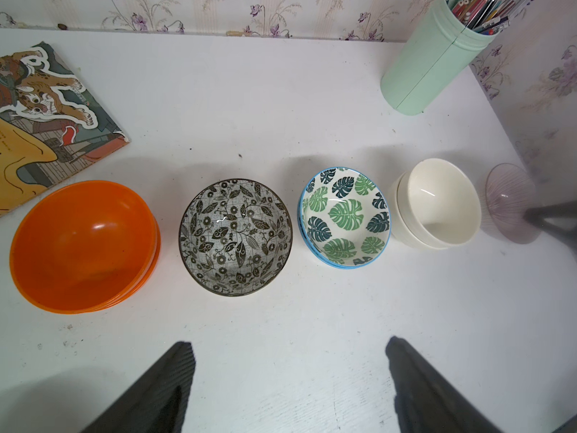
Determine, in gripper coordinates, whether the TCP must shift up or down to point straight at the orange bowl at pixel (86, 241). down
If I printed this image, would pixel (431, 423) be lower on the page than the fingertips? yes
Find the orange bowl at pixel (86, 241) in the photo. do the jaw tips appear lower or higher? lower
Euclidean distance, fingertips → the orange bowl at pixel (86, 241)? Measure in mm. 269 millimetres
